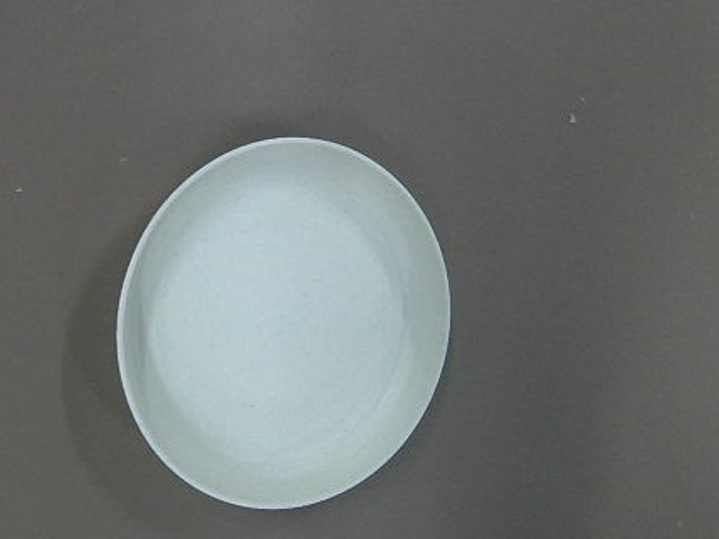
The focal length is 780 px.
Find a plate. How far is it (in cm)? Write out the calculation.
Location: (283, 321)
Edge pixels: (283, 138), (283, 507)
Apparent size = 507 − 138 = 369 px
True size ≈ 20.2 cm
Depth = focal length × true size ÷ apparent size = 780 × 20.2 ÷ 369 = 42.7 cm
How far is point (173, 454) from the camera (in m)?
0.403
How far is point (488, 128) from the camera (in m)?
0.493
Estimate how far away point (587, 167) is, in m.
0.529
